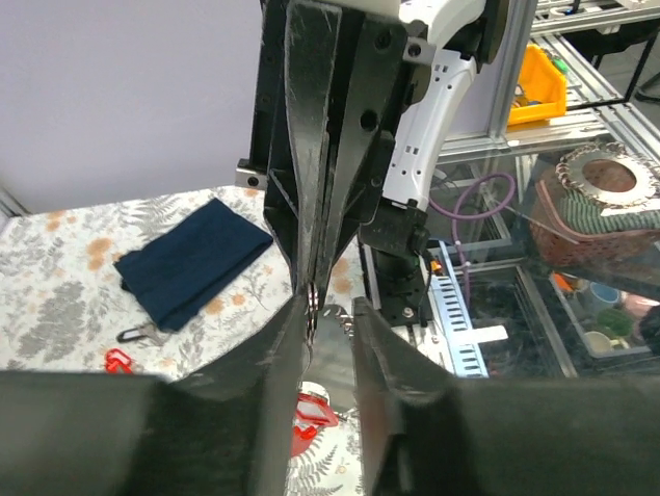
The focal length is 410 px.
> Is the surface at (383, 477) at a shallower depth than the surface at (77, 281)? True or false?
true
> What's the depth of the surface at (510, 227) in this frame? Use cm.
approx. 66.2 cm
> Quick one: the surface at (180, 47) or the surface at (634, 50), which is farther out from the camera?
the surface at (634, 50)
